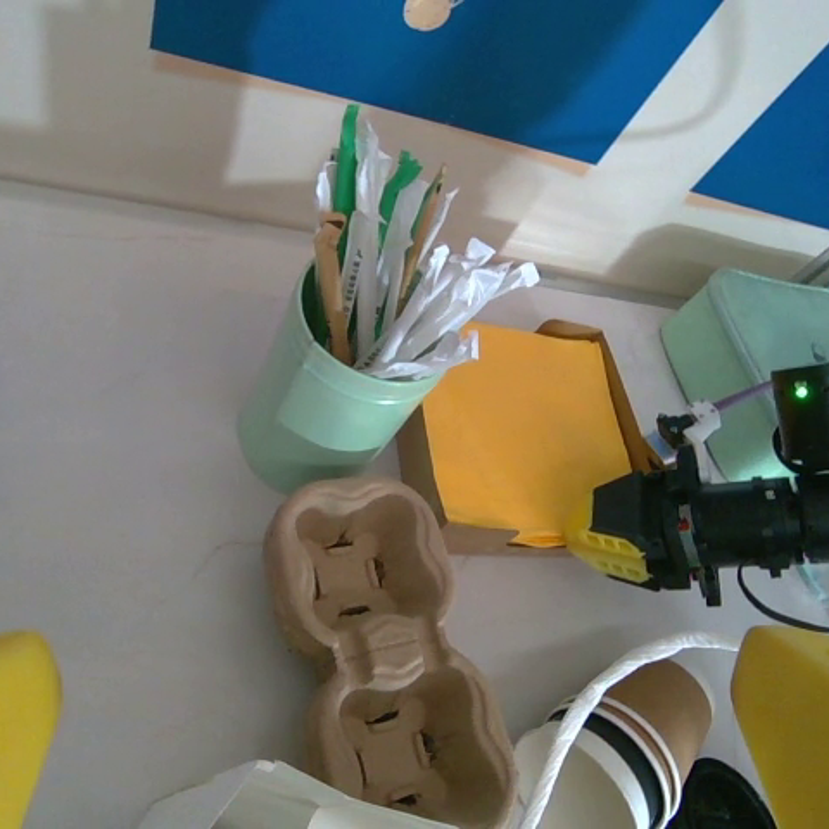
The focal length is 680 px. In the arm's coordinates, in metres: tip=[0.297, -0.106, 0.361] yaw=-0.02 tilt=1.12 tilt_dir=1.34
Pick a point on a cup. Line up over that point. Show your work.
Cup: pixel (660, 733)
Going straight down, the gripper lands at: (252, 761)
Offset right in the image ≈ 0.285 m
Offset up in the image ≈ 0.057 m
Image right, in the arm's axes = (cos(yaw), sin(yaw)) = (cos(-0.02), sin(-0.02)) = (1.000, -0.020)
Image up, in the arm's axes = (-sin(yaw), cos(yaw)) = (0.020, 1.000)
Move = offset right · image right + offset up · image up = 0.285 · (1.000, -0.020) + 0.057 · (0.020, 1.000) = (0.286, 0.051) m
Target = tip + move = (0.297, -0.106) + (0.286, 0.051) = (0.583, -0.055) m
Length of the move = √(0.286² + 0.051²) = 0.291 m
Lined up before the move (within 0.02 m)? 0.291 ≥ 0.02, so no
